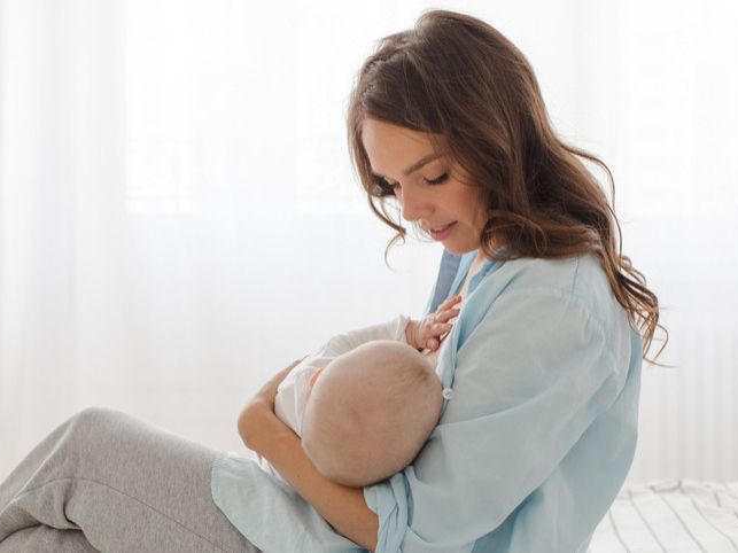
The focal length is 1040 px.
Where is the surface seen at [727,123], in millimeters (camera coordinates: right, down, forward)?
(1006, -430, 2936)

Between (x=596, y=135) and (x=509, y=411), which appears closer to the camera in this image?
(x=509, y=411)

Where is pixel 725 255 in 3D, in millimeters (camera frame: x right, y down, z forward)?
(1008, -60, 2952)

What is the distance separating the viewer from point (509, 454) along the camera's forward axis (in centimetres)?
125

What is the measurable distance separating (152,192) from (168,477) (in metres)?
1.84

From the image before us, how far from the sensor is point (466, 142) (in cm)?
138

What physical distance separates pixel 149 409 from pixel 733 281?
1.76m

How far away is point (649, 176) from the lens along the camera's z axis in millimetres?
2960

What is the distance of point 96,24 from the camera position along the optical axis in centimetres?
306

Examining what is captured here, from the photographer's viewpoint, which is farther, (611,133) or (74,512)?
(611,133)

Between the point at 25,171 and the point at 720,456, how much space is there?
2199 millimetres

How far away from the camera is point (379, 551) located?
128 centimetres

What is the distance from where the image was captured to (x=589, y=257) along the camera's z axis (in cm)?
138

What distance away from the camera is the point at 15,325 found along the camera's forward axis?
3.16 m

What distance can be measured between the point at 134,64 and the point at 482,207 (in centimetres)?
191

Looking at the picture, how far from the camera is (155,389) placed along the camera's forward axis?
3174 millimetres

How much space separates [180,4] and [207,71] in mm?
210

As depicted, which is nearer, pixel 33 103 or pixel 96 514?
pixel 96 514

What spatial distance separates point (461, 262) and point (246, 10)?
1606 millimetres

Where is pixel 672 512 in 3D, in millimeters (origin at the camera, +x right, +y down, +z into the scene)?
(624, 486, 2152)

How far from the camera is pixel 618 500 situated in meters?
2.29
